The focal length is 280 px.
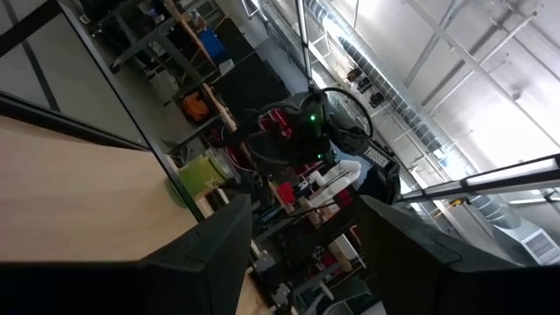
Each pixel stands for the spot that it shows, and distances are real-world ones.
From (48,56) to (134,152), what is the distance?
2.54 m

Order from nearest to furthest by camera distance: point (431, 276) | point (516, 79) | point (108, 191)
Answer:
point (431, 276) → point (108, 191) → point (516, 79)

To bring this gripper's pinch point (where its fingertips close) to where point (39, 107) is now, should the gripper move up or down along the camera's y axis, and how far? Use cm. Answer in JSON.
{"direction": "up", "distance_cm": 8.7}

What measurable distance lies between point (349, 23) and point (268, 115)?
392.9cm

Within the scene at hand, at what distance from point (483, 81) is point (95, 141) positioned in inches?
124.27

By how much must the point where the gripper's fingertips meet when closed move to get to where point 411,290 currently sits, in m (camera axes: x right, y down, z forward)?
(0.023, 0.014, -0.039)

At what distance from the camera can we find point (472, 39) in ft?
8.15

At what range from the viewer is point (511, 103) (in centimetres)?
225.0

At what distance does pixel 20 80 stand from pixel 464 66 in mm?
3562

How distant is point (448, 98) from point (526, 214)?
150.2 cm

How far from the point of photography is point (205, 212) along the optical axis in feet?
2.12

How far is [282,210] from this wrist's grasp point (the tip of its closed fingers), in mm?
3280

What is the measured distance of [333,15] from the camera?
3814mm

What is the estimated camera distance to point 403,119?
385.0 centimetres

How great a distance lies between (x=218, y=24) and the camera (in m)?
3.87

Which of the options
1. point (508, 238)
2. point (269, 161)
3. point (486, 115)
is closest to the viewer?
point (269, 161)

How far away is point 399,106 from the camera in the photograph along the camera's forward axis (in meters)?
3.75

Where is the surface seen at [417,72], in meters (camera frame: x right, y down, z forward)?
(1.597, -1.035, 3.309)

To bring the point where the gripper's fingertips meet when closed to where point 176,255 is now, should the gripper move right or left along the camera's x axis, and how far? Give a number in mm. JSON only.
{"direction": "left", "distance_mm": 33}

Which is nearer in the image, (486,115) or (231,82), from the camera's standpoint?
(486,115)

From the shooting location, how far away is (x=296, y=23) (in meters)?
4.61

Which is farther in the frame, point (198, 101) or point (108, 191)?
point (198, 101)

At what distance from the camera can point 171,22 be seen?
11.217 ft

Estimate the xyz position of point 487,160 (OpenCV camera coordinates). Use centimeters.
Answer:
(228.6, 0.3, 311.6)

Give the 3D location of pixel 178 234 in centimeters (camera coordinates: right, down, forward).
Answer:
(-15.7, 11.3, 43.2)

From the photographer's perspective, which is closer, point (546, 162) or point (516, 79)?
point (546, 162)

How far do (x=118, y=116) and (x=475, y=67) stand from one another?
319.9cm
